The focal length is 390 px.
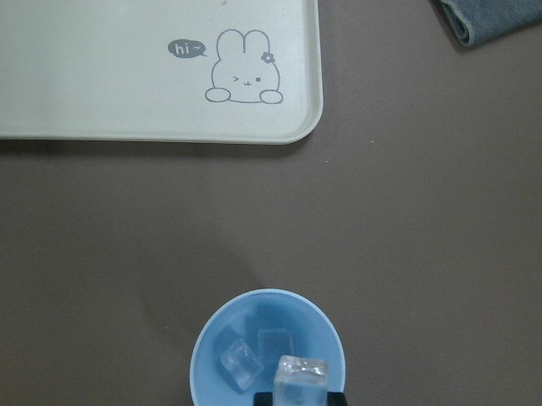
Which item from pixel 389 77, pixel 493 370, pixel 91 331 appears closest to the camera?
pixel 91 331

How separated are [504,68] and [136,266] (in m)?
0.347

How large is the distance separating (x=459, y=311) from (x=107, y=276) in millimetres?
256

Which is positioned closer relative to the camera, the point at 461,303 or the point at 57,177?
the point at 57,177

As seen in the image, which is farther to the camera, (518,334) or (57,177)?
(518,334)

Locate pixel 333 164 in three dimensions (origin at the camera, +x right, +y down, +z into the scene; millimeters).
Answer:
(48, -32, 305)

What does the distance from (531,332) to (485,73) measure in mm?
217

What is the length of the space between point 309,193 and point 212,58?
0.129 m

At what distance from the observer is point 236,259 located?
28.0 cm

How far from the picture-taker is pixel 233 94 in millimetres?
303

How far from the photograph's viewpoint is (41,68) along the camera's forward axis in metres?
0.287

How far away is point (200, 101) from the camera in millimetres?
298

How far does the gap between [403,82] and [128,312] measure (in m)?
0.277

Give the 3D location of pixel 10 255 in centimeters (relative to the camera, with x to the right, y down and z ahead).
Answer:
(-17.3, 3.4, 26.0)

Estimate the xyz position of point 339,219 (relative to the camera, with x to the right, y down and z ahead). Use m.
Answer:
(0.051, 0.011, 0.297)

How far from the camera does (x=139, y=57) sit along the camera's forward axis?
0.299 metres

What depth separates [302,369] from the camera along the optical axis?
0.565ft

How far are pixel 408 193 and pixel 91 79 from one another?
0.255 meters

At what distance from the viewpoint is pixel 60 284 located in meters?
0.261

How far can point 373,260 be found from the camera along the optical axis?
0.294 meters

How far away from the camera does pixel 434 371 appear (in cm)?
28.4

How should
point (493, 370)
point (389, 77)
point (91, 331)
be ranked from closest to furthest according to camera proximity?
1. point (91, 331)
2. point (493, 370)
3. point (389, 77)

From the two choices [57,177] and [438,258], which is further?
[438,258]
